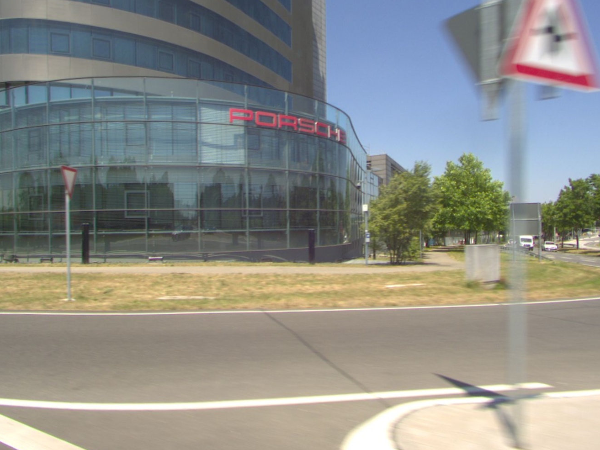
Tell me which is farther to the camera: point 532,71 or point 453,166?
point 453,166

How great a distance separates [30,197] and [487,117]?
26915 millimetres

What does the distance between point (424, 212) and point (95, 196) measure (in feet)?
56.9

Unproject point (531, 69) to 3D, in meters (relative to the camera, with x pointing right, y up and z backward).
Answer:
(1.23, 0.79, -2.43)

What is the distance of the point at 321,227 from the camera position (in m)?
28.2

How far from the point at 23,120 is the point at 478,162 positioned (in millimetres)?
60646

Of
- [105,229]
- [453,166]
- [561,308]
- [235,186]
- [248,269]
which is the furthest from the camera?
[453,166]

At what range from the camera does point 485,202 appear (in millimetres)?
65933

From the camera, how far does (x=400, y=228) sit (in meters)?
23.8

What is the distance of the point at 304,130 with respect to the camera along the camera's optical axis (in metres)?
26.2

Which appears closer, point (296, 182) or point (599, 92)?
point (599, 92)

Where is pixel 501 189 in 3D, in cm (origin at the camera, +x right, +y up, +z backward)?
(2996, 507, -6786)

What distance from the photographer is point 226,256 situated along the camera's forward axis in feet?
79.9

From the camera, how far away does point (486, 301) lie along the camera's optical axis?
1130 cm

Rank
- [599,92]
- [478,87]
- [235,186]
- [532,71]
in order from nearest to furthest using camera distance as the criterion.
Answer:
[532,71], [599,92], [478,87], [235,186]

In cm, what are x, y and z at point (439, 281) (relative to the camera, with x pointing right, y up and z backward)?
(440, -173, -1441)

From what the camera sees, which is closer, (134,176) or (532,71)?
(532,71)

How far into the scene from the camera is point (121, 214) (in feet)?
74.5

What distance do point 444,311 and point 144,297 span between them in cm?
671

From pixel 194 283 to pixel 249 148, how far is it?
13111 millimetres

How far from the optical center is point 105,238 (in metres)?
23.2

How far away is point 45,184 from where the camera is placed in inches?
943

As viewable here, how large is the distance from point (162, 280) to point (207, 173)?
11.4 metres
